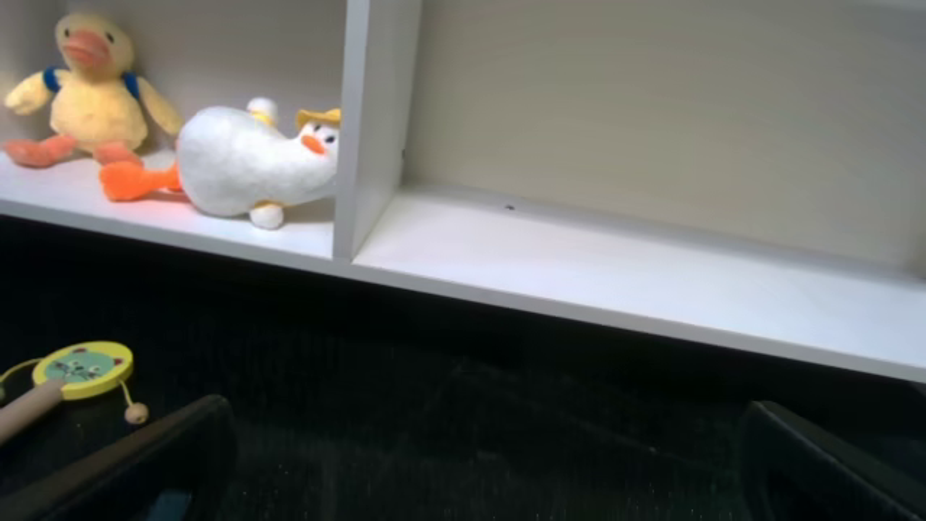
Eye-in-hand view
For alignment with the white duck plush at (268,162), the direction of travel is left.
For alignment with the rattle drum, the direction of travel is left.
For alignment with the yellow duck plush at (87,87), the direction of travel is left.
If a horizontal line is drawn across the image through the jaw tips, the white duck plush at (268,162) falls above it.
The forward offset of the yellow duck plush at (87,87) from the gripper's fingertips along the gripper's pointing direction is 32 centimetres.
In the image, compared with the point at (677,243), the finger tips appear lower.
